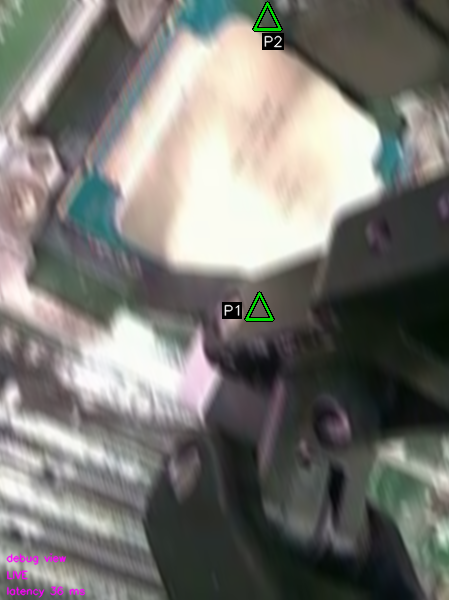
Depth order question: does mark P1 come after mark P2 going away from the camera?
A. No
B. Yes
A
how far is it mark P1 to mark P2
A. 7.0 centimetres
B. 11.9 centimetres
A
